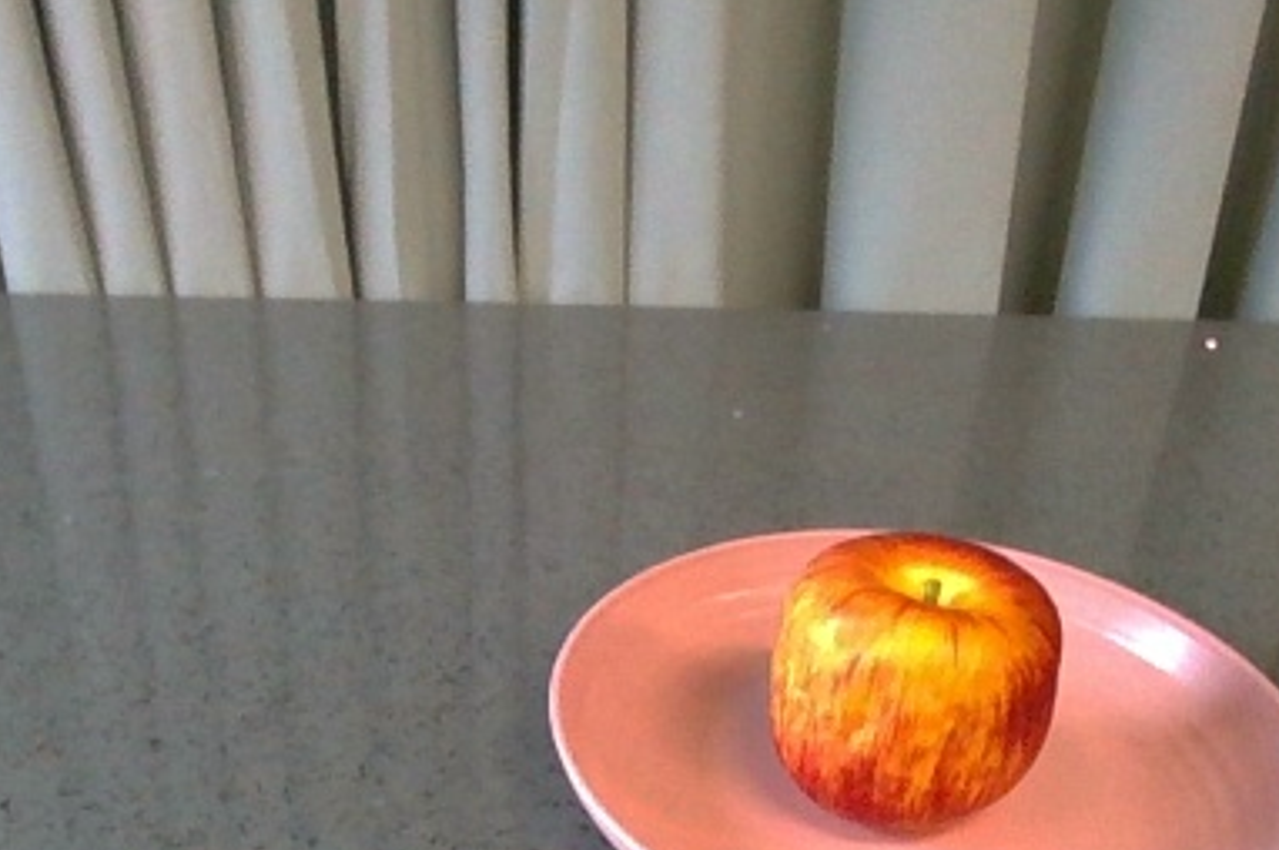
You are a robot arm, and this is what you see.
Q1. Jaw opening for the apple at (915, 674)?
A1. 0.066 meters or so.

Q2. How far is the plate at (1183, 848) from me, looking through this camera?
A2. 0.330 meters from the camera.

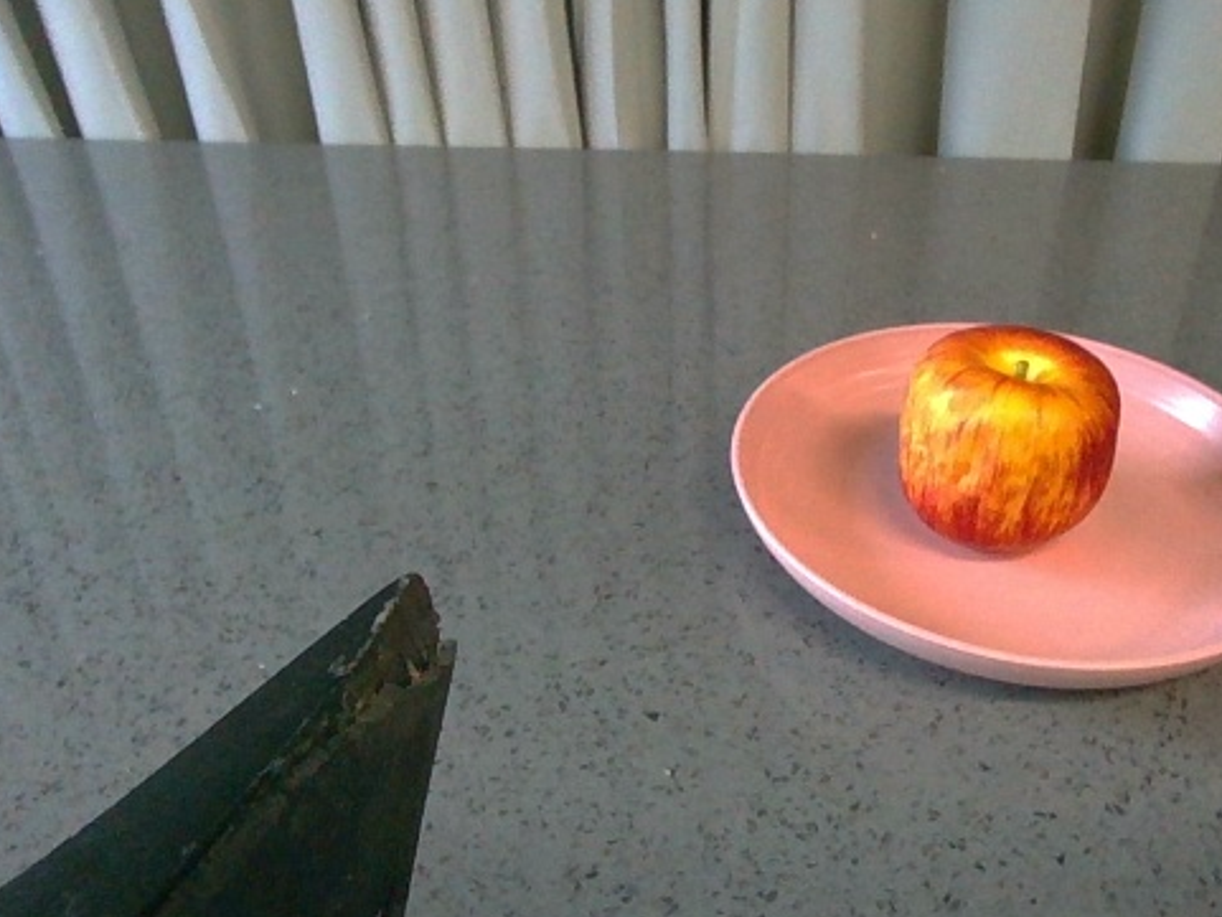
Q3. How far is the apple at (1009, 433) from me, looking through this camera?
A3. 0.299 meters from the camera.

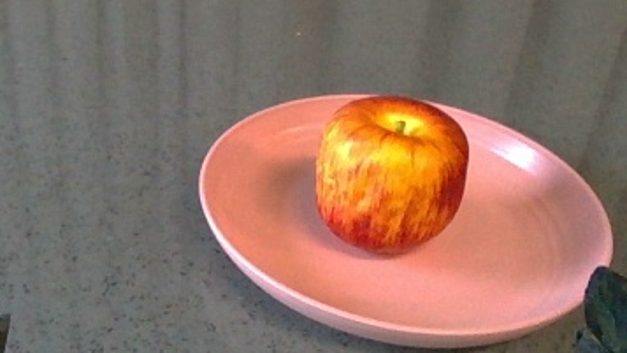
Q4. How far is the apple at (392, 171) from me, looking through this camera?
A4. 0.298 meters from the camera.

